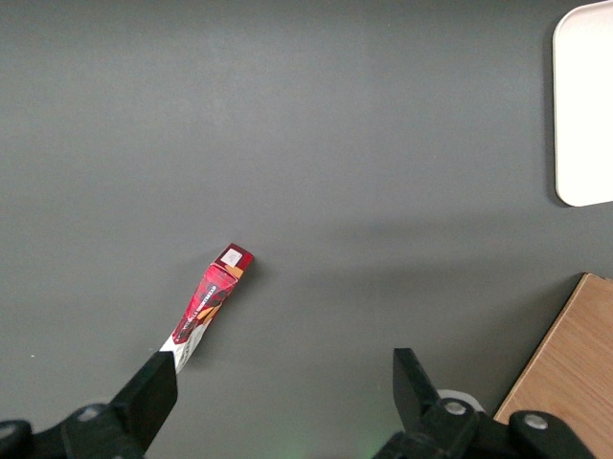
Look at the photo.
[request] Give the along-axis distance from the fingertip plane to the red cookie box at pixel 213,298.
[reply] About 30.9 centimeters, forward only.
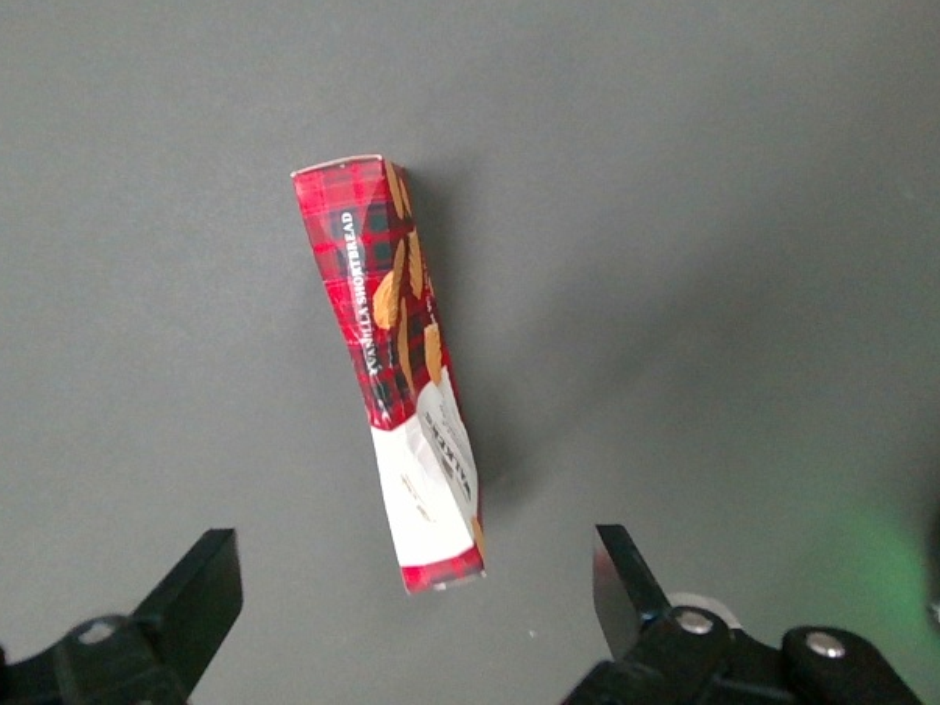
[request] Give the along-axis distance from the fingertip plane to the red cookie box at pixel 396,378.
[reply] About 11.7 centimeters, forward only.
